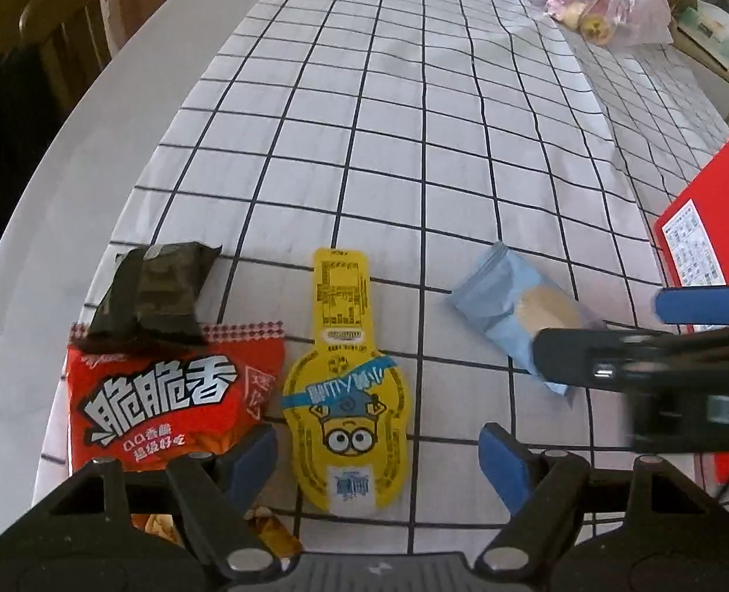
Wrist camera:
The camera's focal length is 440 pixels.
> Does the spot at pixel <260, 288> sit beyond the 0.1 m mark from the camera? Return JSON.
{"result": true}
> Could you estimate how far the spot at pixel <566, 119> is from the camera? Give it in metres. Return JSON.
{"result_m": 0.334}
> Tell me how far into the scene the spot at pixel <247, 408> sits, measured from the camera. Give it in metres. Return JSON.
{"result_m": 0.150}
